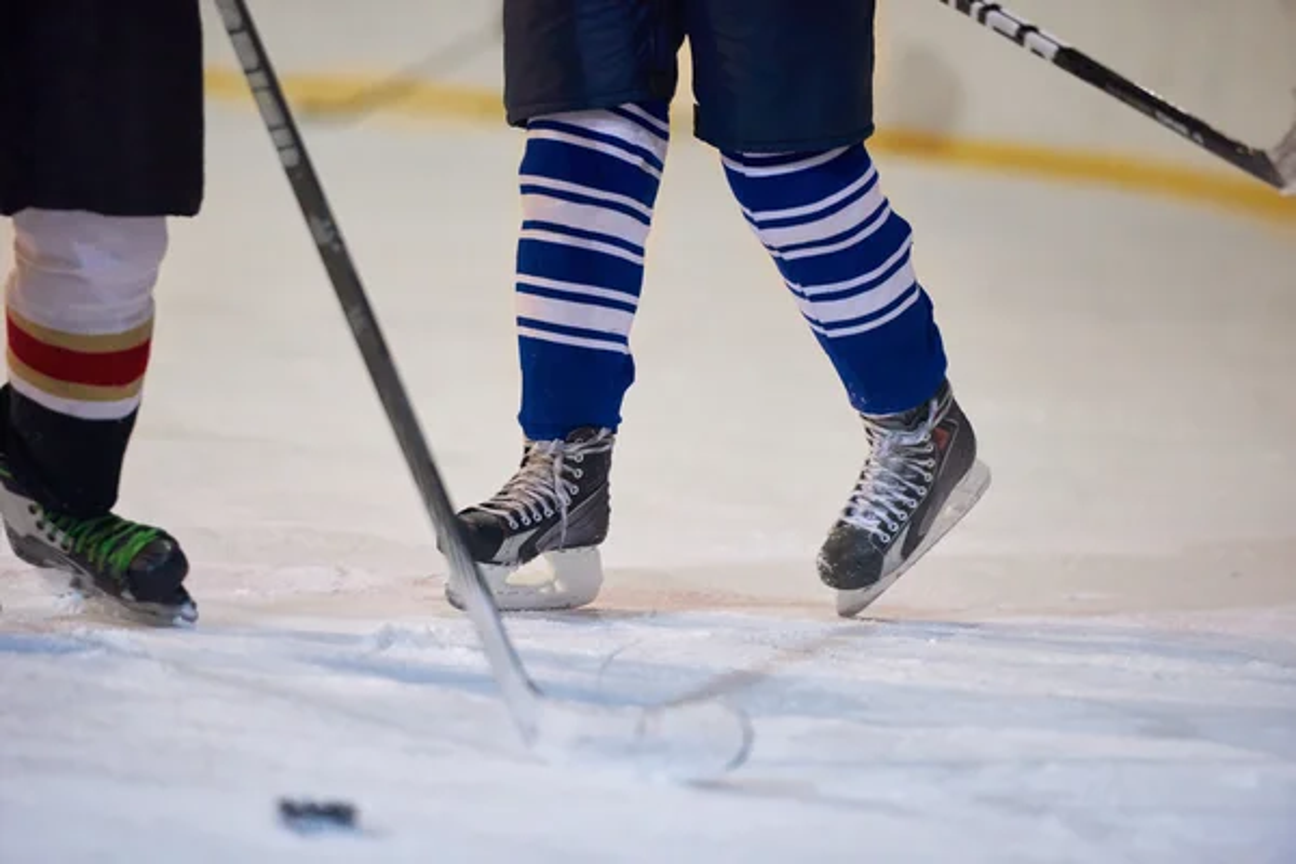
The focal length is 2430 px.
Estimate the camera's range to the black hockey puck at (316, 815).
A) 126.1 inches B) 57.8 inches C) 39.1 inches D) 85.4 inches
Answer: D) 85.4 inches
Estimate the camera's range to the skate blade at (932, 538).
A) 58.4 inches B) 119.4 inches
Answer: B) 119.4 inches
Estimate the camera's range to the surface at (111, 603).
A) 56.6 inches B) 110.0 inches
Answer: B) 110.0 inches
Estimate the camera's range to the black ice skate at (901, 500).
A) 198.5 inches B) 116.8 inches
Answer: B) 116.8 inches
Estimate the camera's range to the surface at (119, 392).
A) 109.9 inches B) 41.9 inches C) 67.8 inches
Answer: A) 109.9 inches
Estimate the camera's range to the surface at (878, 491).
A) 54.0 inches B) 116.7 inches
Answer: B) 116.7 inches
